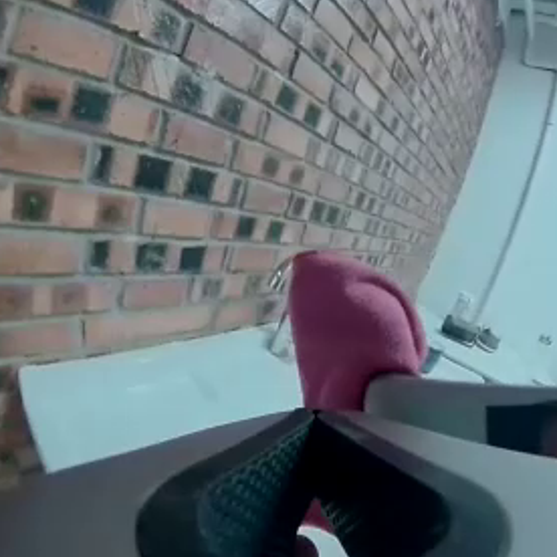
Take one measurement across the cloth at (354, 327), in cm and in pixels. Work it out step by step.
Real size ≈ 6.9 cm
Edges: (294, 338), (419, 316)
Size in pixels = √((419 - 294)² + (338 - 316)²) = 127 px
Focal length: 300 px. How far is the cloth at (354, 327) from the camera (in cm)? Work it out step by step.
Distance = focal length × real size / size in pixels = 300 × 6.9 / 127 = 16.3 cm
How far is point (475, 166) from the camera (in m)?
1.551
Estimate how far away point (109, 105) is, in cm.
28.7
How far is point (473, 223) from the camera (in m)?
1.574
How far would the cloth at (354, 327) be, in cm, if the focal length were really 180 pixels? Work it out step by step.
Distance = focal length × real size / size in pixels = 180 × 6.9 / 127 = 9.8 cm
